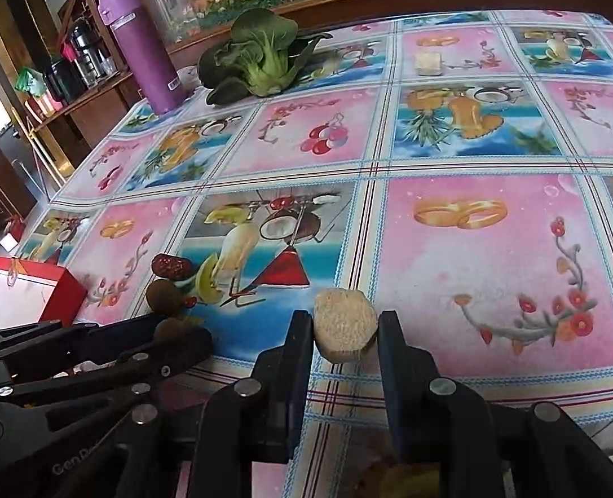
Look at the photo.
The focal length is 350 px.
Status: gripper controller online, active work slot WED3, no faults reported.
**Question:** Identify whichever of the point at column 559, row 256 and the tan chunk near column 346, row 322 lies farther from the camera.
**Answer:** The point at column 559, row 256

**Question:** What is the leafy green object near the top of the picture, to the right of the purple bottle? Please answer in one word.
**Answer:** Vegetable

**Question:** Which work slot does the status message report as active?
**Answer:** The active work slot is WED3.

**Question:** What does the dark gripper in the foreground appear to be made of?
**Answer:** Black plastic

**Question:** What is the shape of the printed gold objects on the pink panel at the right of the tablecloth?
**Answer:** They are shaped like rings.

